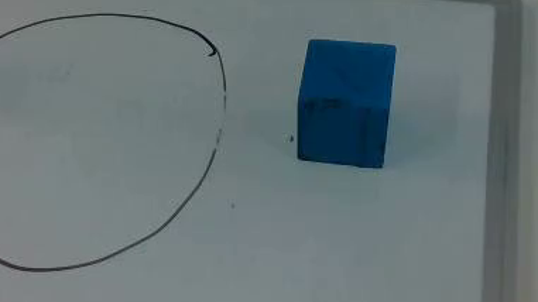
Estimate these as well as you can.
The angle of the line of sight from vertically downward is 42 degrees.
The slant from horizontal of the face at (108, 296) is 0 degrees.
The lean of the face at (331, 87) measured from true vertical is 90 degrees.
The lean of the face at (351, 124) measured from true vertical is 3 degrees.
